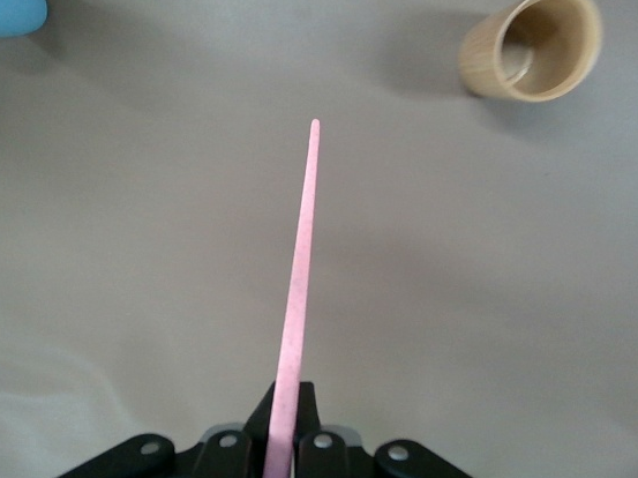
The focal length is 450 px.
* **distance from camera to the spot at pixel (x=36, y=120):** 51.6 cm
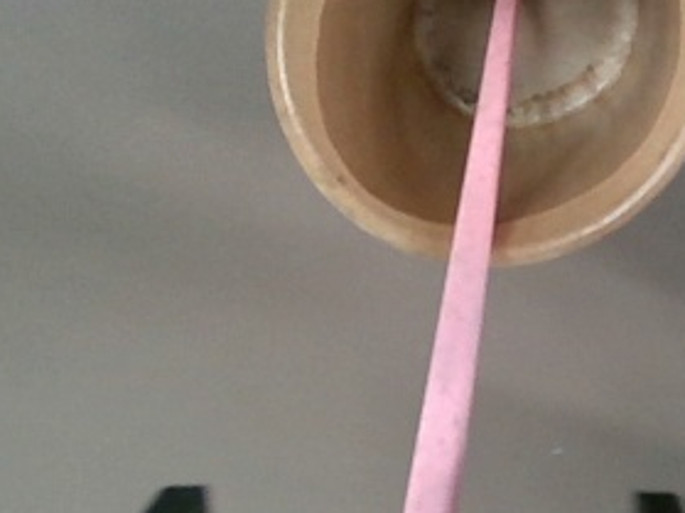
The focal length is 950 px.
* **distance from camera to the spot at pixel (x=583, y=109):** 26.3 cm
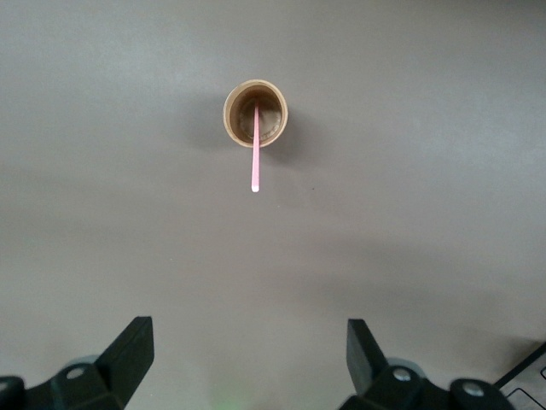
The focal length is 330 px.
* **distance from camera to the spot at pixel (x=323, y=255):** 57.9 cm
